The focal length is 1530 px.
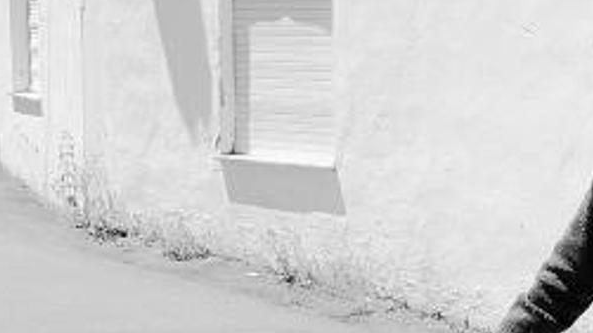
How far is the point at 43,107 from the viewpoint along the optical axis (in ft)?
47.5

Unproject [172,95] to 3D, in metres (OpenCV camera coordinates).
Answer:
(-0.97, -0.56, 12.00)

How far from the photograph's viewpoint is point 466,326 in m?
9.58

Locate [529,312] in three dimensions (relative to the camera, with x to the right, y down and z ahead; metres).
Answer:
(0.61, 0.38, 3.99)

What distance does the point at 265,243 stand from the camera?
11.2 m

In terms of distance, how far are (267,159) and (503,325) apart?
719cm

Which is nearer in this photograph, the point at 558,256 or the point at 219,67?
the point at 558,256

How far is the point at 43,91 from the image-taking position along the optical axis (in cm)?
1455

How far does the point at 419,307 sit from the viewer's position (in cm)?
996

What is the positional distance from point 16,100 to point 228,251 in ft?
15.5

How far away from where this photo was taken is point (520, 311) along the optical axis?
13.1 feet

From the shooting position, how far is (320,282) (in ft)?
35.2

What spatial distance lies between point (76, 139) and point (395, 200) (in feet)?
13.9

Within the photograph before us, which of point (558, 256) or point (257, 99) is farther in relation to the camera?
point (257, 99)

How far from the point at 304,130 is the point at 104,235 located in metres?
2.56

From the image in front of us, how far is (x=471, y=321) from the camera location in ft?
31.4

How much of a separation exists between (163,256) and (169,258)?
10 cm

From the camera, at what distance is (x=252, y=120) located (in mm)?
11408

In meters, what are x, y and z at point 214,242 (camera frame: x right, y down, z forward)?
(-0.63, 0.58, 11.71)

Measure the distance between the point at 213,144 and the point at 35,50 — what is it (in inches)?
172
